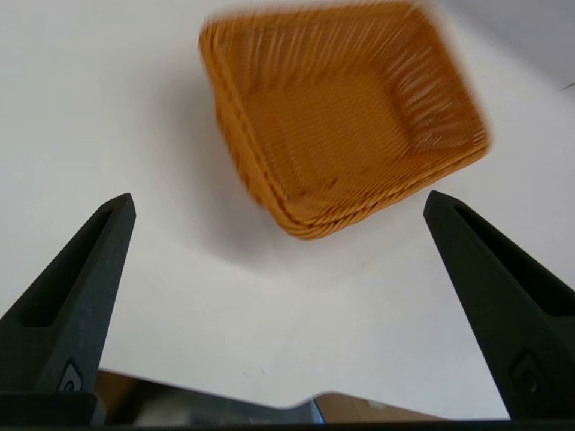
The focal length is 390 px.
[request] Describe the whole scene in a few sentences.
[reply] An empty woven basket rests on a plain white surface, seen from above at an angle. Two dark gripper fingers reach in from the left and right sides of the view. Beyond the edge of the surface, at the bottom, there are some blurry brown and dark areas.
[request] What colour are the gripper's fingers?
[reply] The gripper's fingers are black.
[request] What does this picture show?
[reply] It shows a gripper's view of an empty woven basket on a white tabletop.
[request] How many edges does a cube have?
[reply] Twelve edges
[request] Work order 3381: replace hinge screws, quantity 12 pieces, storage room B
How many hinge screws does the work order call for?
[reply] 12 pieces
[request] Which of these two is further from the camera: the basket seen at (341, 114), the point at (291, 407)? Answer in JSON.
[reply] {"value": "basket seen at (341, 114)"}
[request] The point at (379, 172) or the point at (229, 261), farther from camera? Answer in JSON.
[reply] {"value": "point at (379, 172)"}
